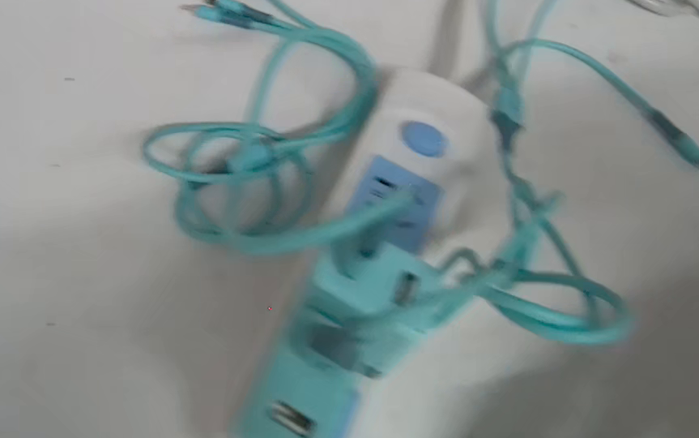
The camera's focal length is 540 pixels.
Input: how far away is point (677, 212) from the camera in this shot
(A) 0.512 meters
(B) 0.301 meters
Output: (B)
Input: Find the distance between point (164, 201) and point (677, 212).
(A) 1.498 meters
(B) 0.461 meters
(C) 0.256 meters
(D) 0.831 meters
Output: (C)
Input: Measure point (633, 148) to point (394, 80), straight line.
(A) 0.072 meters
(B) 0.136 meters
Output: (B)
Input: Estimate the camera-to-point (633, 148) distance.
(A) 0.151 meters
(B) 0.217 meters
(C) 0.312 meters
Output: (C)
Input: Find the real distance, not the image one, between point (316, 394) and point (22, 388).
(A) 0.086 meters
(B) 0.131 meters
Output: (B)
